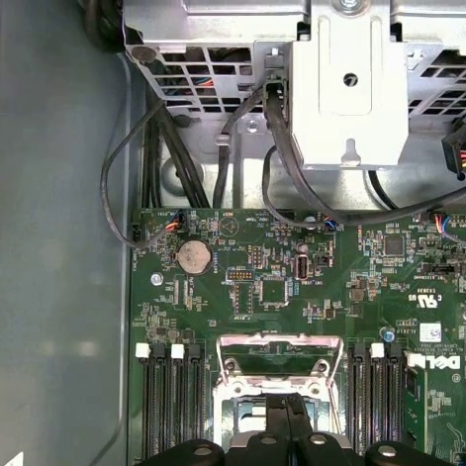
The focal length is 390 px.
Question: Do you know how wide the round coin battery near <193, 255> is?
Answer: 2.2 centimetres

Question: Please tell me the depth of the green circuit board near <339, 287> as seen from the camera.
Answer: 24.1 centimetres

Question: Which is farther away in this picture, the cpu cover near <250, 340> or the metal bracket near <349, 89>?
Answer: the cpu cover

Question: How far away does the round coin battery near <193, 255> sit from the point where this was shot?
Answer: 23.7 centimetres

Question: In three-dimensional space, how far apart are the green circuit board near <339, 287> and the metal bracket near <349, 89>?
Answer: 12.1 centimetres

